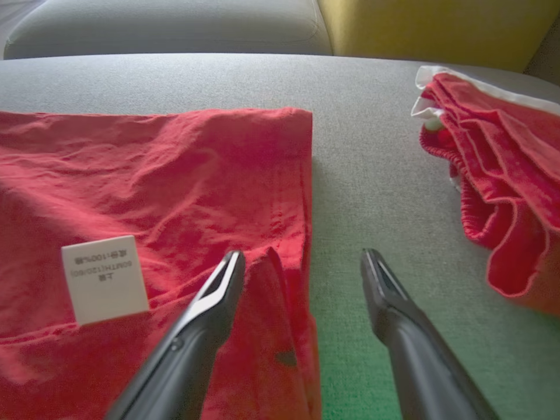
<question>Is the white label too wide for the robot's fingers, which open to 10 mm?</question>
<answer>Yes.</answer>
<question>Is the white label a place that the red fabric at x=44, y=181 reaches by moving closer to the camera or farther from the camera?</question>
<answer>Closer.</answer>
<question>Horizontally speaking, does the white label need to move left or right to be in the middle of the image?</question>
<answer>Right.</answer>
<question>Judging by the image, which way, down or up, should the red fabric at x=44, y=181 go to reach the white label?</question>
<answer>Down.</answer>
